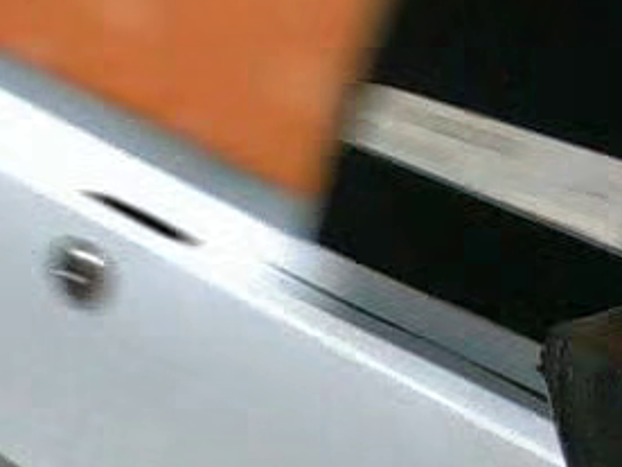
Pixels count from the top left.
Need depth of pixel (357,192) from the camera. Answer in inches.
That's 8.8 in.
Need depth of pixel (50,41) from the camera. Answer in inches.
That's 10.8 in.
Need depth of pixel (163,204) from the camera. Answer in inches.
That's 11.1 in.
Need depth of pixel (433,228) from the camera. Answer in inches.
That's 8.7 in.
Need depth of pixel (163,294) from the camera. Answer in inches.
That's 10.8 in.
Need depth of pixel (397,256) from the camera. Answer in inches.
That's 8.9 in.
